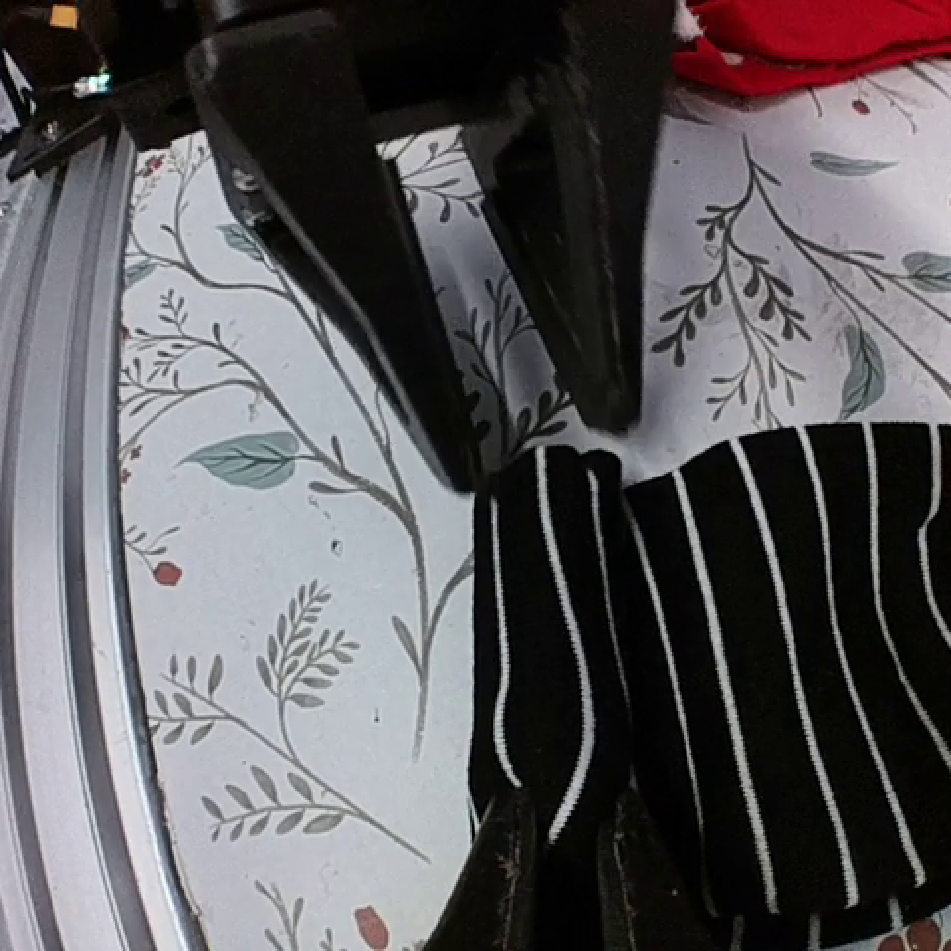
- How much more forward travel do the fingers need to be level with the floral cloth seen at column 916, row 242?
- 10 cm forward.
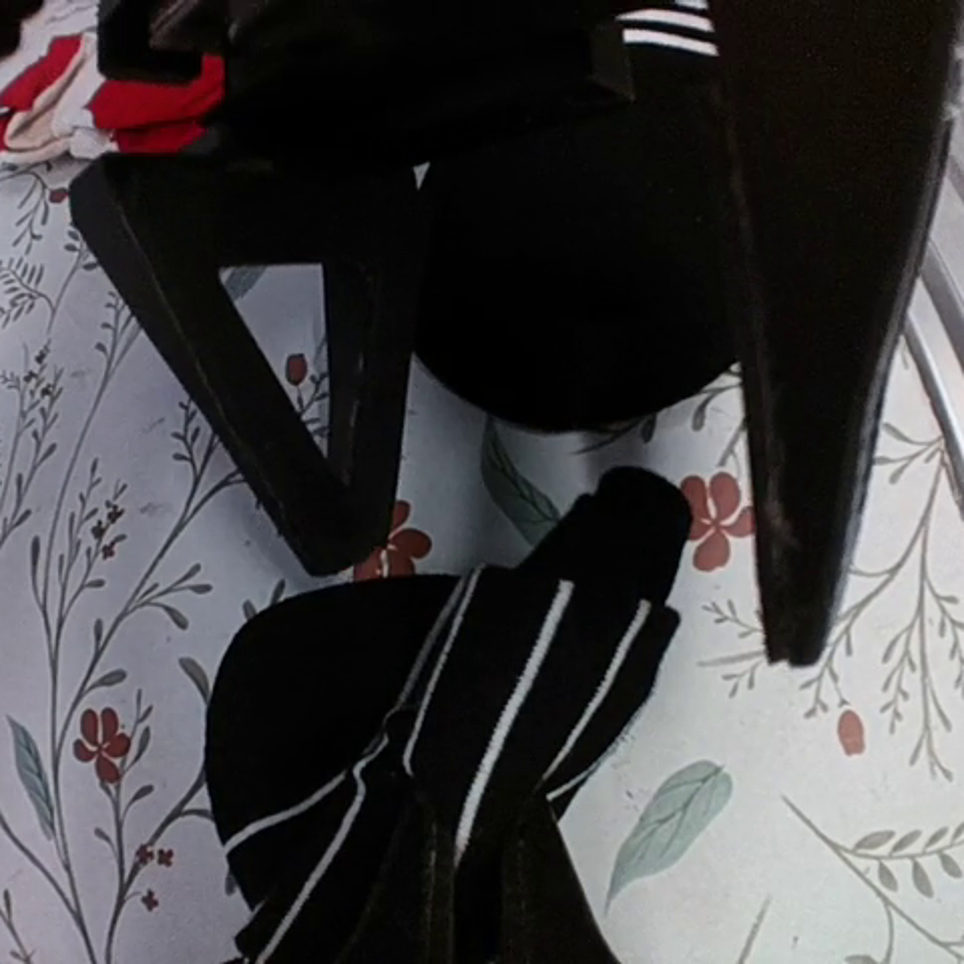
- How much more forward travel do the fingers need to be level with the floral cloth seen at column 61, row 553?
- 5 cm forward.
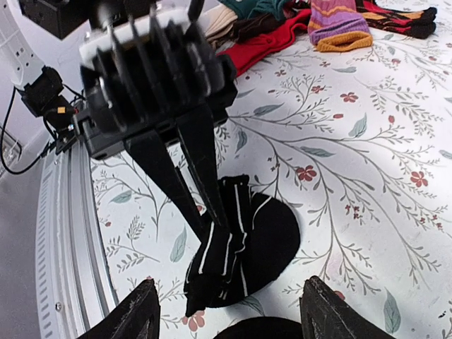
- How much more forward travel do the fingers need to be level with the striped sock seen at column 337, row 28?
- 23 cm forward.
